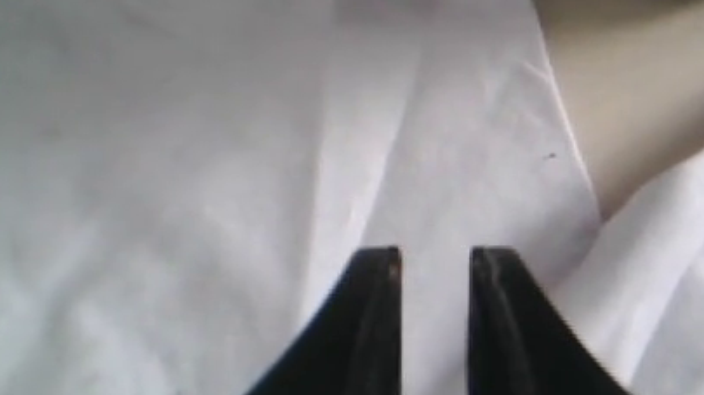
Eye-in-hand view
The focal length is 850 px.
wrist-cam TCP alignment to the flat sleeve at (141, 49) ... 0.067 metres to the left, 0.011 metres up
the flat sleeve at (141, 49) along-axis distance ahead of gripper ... 0.083 metres
